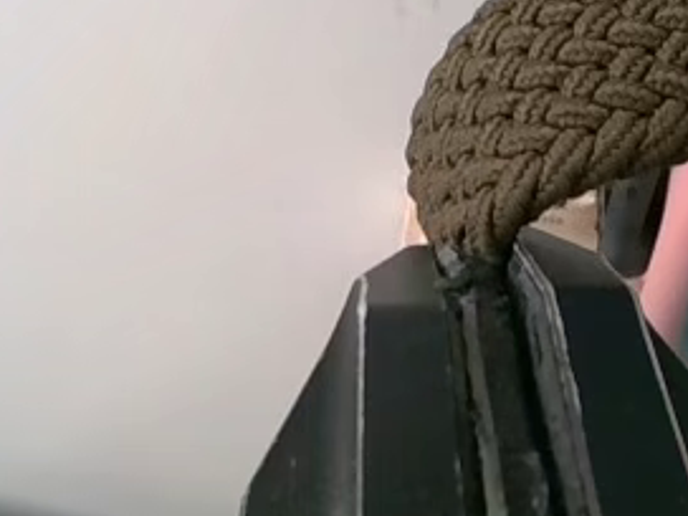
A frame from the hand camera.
How far away from the viewer does the point at (x=451, y=345) sit (centimetres)? No need to be exact. Around 7 cm
Depth estimate for the point at (x=641, y=61), please. In centimetres, please. No need to be exact. Around 8 cm
need distance the point at (x=49, y=226) to the point at (x=451, y=345)
In centimetres, please. No need to be exact. Around 81 cm
what is distance of the point at (x=49, y=226) to the camera
In centimetres, please. No need to be exact. Around 85 cm
